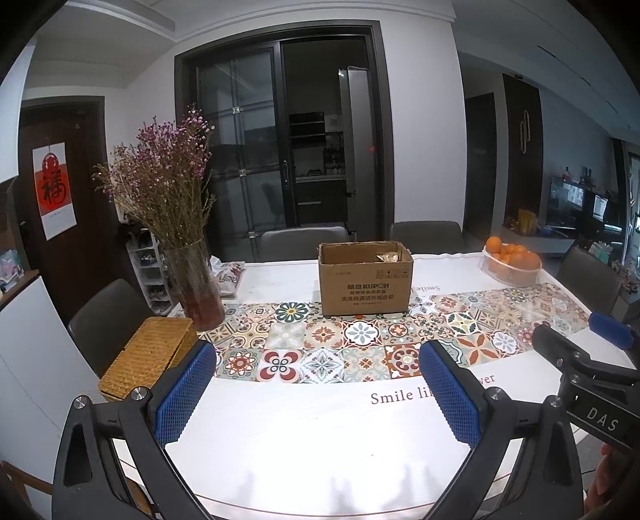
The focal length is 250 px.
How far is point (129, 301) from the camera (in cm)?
74.7
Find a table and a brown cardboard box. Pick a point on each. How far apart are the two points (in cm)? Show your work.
Table: pixel (320, 431), depth ~ 35.7 cm
Brown cardboard box: pixel (365, 282), depth ~ 58.9 cm
Offset across the image ~ 27.2 cm
Depth offset = 58.9 - 35.7 = 23.2 cm
Distance = sqrt(offset across the image**2 + depth offset**2) = sqrt(27.2**2 + 23.2**2) = 35.8 cm
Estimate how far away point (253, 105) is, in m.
1.46
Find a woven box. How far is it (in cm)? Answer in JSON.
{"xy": [147, 355], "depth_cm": 40.4}
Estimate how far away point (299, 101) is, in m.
3.04
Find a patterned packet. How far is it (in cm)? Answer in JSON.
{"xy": [227, 275], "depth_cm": 79.7}
